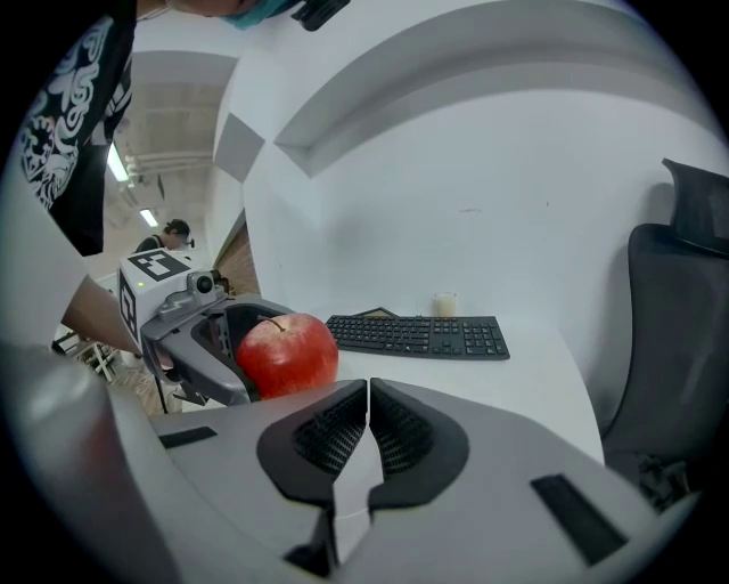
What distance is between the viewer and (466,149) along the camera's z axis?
314mm

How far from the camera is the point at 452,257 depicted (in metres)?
0.422

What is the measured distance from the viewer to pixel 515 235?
31.2cm

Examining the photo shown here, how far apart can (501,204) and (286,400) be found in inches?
19.39

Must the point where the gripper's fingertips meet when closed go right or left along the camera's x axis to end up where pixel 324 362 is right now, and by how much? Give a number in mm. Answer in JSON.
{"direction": "left", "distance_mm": 25}

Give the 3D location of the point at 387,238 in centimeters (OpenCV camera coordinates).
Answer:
(6.5, -17.0, 53.0)

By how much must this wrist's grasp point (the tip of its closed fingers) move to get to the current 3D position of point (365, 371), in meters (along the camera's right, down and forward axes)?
(0.003, 0.104, 0.220)

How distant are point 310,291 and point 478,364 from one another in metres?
0.657

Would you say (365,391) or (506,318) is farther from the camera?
(506,318)

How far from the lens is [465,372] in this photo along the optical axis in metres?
0.269

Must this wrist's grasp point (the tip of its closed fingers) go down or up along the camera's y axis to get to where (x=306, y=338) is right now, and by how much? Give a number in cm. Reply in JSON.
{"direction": "up", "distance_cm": 2.0}

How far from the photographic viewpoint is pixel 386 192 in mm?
482

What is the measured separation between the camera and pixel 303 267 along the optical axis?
27.41 inches

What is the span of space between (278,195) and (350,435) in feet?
2.507

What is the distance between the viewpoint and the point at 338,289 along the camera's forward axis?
2.453 feet

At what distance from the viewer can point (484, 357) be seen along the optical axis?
0.276 meters

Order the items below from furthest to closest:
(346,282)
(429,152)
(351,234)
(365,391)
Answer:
(346,282) → (351,234) → (429,152) → (365,391)

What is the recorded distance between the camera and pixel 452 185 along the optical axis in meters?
0.366

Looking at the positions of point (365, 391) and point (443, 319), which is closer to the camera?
point (365, 391)

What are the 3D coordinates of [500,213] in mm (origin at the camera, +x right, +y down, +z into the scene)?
(308, -182, 319)

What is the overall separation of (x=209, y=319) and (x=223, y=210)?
2.205 meters

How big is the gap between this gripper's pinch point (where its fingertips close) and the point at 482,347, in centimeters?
30.4

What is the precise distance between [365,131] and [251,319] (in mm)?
644

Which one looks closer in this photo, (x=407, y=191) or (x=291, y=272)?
(x=407, y=191)

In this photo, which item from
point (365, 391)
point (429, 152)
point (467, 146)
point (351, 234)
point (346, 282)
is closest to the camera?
point (365, 391)

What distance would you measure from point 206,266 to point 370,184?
5.417m

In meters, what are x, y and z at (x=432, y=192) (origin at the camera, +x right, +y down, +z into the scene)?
(0.172, -0.265, 0.403)
